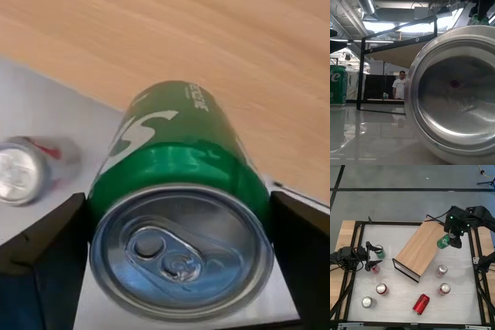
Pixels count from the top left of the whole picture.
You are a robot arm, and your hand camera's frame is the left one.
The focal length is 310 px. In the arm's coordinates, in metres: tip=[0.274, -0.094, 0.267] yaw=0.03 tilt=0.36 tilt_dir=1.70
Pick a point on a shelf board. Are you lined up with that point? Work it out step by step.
Shelf board: at (246, 69)
Where the gripper would land: (182, 213)
Error right in the image ~ 0.056 m
Error up in the image ~ 0.088 m
Image right, in the arm's axes = (cos(yaw), sin(yaw)) = (cos(0.03), sin(0.03)) = (1.000, 0.030)
Image up, in the arm's axes = (-sin(yaw), cos(yaw)) = (-0.030, 1.000)
Move = error right * image right + error up * image up = 0.056 * (1.000, 0.030) + 0.088 * (-0.030, 1.000) = (0.053, 0.090) m
Target = tip + move = (0.274, -0.094) + (0.053, 0.090) = (0.327, -0.004) m
Distance to move = sqrt(0.053**2 + 0.090**2) = 0.104 m
Lined up (within 0.02 m)? 0.104 >= 0.02, so no
